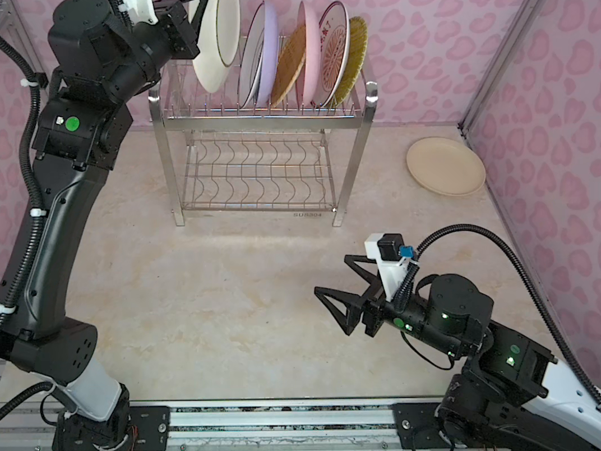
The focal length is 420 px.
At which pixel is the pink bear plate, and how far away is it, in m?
(305, 95), 0.744 m
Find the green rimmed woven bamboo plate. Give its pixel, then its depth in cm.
(359, 58), 72.4 cm
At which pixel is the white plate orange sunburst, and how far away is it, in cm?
(333, 30), 82.3 cm
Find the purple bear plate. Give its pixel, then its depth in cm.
(271, 38), 69.8 cm
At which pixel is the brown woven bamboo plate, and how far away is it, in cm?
(288, 60), 86.3 cm
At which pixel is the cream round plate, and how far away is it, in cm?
(451, 169), 116.7 cm
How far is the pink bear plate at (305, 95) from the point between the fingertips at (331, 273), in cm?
30.7
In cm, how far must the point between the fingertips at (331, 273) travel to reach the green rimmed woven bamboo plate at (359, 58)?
36.7
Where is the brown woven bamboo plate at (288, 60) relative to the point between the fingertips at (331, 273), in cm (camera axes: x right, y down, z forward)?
-5.2, -39.1, 17.6
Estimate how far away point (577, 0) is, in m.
0.86
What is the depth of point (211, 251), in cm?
98.1
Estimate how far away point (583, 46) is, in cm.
84.8
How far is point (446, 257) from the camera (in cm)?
96.3
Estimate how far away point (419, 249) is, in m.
0.58
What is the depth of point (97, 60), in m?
0.42
